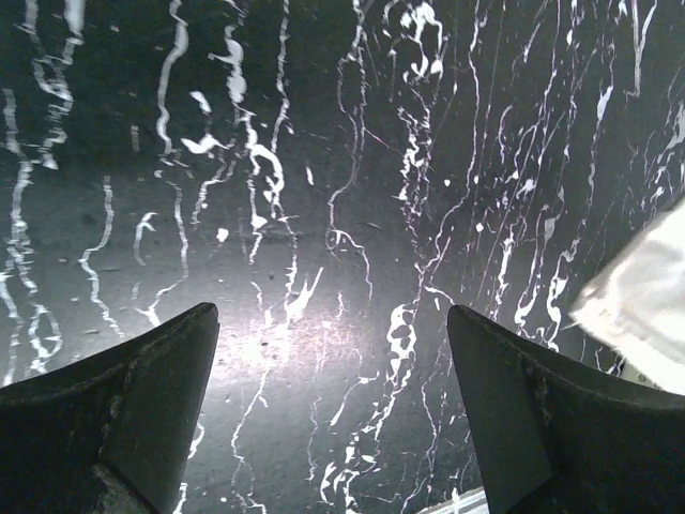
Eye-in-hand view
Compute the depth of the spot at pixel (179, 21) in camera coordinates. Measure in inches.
Roughly 8 in

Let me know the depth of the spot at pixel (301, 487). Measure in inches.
Roughly 12 in

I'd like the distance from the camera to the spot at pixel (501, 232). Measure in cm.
Roughly 32 cm

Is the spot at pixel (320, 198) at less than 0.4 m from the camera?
Yes

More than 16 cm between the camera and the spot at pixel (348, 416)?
Yes

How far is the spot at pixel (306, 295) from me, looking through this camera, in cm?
Roughly 26 cm

